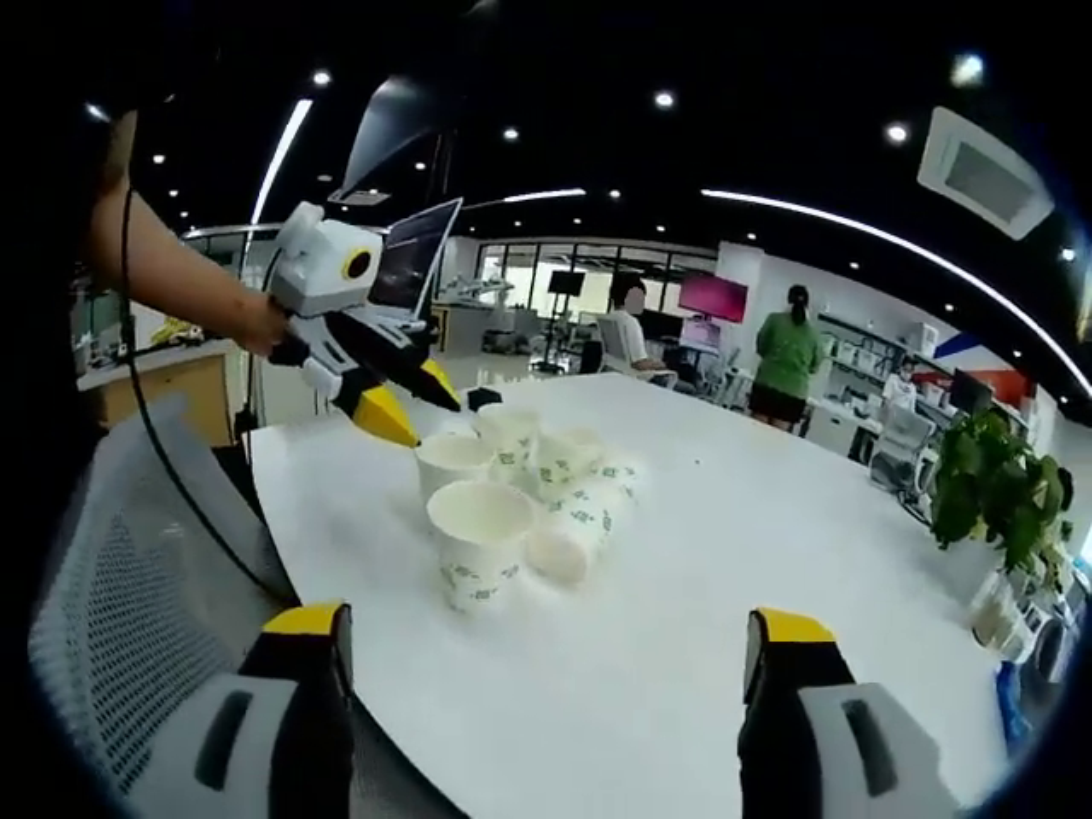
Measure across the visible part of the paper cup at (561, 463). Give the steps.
Actual size ≈ 6.6 cm
Opposite edges: (537, 466), (597, 461)
Size in pixels = √((597 − 537)² + (466 − 461)²) = 60 px
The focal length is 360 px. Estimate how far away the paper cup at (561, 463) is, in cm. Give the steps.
Depth = focal length × actual size / size in pixels = 360 × 6.6 / 60 = 39.6 cm
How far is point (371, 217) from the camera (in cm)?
463.9
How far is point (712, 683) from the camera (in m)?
0.200
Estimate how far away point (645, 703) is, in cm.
18.6
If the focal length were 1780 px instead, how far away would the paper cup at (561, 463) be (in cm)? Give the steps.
Depth = focal length × actual size / size in pixels = 1780 × 6.6 / 60 = 195.8 cm
